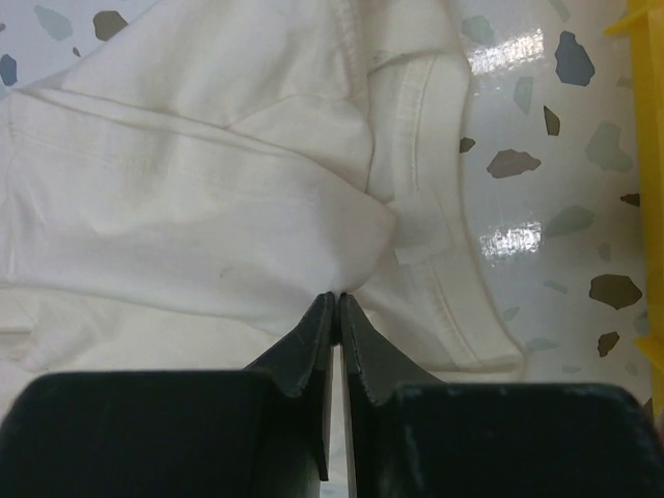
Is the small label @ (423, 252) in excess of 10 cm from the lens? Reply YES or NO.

YES

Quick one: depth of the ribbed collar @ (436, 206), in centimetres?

I'd estimate 18.6 cm.

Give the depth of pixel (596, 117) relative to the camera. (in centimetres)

About 16.3 cm from the camera.

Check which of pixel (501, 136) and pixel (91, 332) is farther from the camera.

My answer is pixel (91, 332).

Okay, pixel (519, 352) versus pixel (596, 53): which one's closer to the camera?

Pixel (596, 53) is in front.

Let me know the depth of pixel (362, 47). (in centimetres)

It's 16.0 cm away.

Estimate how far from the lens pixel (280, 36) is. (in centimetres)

16.0 cm from the camera.

